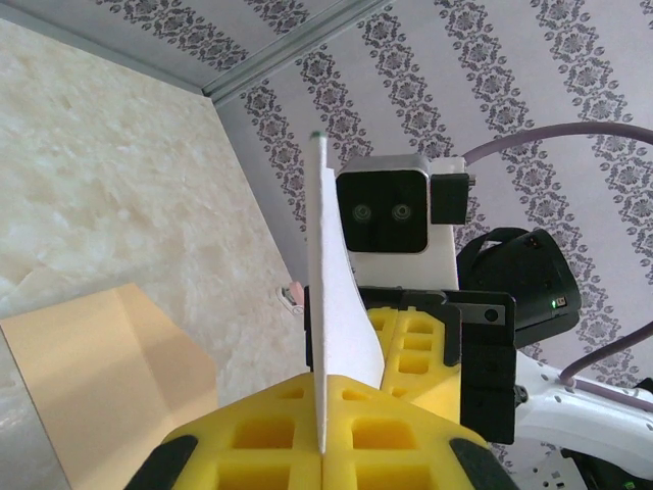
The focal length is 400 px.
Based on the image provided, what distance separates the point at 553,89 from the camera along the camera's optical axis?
0.676 metres

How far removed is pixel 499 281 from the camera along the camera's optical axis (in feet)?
0.821

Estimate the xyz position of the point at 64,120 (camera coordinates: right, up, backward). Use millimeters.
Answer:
(-265, 132, -412)

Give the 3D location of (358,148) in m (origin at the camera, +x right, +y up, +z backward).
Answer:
(0.075, 0.193, -0.779)

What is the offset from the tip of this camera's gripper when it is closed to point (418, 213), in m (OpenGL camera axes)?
(0.044, 0.050, -0.090)

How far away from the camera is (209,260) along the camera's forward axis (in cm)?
55.3

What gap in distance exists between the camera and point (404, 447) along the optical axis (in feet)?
0.234

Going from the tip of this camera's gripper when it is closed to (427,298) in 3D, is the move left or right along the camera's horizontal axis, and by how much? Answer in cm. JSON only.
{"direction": "right", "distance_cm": 4.7}

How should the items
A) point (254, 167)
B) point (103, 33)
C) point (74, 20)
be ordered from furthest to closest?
point (254, 167) → point (103, 33) → point (74, 20)

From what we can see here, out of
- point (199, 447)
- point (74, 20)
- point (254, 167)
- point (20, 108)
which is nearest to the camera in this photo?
point (199, 447)

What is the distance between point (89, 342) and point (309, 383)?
0.324 metres

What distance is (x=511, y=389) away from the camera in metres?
0.181

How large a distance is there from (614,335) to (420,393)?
773 millimetres

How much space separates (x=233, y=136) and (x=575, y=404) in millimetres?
744

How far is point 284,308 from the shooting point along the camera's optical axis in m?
0.701

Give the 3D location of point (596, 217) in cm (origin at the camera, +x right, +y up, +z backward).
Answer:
(47.9, 5.3, -68.8)

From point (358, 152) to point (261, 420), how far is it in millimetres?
745

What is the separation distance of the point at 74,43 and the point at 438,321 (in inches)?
22.19

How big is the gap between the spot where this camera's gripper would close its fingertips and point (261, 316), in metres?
0.539

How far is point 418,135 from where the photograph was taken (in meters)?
0.746

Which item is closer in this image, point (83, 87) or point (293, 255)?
point (83, 87)

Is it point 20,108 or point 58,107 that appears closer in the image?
point 20,108

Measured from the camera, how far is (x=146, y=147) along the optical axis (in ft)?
1.720

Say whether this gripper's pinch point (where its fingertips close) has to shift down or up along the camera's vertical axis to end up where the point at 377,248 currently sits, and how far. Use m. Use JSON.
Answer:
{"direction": "up", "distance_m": 0.034}

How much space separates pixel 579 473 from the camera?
1.352ft

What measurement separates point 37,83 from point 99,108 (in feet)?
0.246

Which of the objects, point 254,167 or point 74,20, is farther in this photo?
point 254,167
